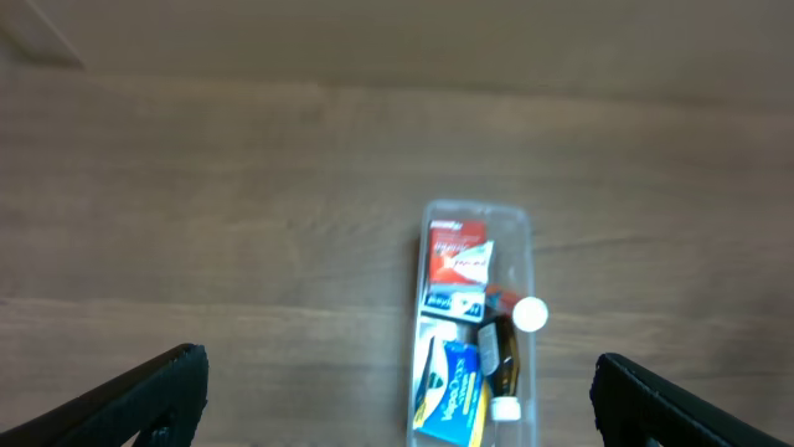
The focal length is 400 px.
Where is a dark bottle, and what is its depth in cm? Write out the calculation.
Location: (500, 361)
Edge pixels: (494, 317), (506, 419)
Size in pixels = √((506 − 494)² + (419 − 317)²) = 103 px
Real size ≈ 11.0 cm
Distance from the camera = focal length × real size / size in pixels = 400 × 11.0 / 103 = 42.7 cm
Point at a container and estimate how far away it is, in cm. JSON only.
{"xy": [505, 217], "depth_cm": 53.4}
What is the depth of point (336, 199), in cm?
58.9
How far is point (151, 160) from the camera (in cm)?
58.8
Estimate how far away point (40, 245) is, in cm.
53.4
